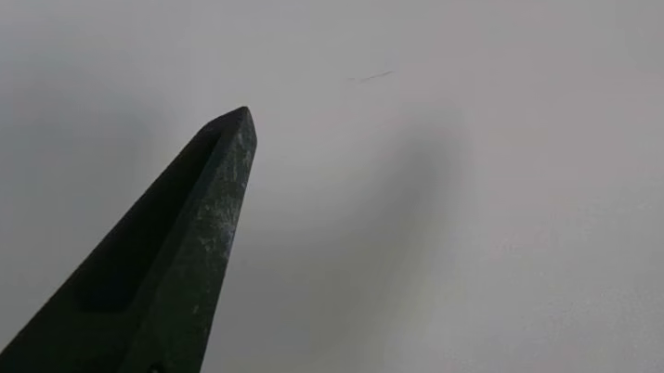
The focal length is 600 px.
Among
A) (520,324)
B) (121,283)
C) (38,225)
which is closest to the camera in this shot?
(121,283)

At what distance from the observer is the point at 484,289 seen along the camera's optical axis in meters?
0.204

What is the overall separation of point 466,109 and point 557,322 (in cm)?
8.2

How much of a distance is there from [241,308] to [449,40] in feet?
0.399

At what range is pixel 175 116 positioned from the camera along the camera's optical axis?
0.741 ft

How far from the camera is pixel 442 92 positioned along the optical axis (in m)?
0.217

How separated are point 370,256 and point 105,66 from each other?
0.392ft

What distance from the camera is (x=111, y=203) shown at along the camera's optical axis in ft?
0.731

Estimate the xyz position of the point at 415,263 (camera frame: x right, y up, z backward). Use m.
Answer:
(0.030, -0.026, -0.208)

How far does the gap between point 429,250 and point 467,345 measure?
1.36 inches

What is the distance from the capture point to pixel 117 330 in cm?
7.7

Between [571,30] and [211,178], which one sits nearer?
[211,178]

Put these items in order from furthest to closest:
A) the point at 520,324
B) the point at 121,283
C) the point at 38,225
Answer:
the point at 38,225, the point at 520,324, the point at 121,283

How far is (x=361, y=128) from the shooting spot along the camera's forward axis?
218 millimetres

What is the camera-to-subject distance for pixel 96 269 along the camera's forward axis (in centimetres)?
8.7

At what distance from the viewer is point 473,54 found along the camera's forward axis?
218 mm

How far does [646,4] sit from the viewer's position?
215 millimetres

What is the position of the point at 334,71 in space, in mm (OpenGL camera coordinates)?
(2, 43, -223)

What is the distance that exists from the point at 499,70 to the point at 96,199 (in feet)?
0.495

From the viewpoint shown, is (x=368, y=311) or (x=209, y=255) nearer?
(x=209, y=255)

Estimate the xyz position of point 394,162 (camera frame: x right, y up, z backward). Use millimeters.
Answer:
(23, 9, -215)

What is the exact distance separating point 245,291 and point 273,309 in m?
0.011

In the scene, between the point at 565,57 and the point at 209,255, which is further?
the point at 565,57
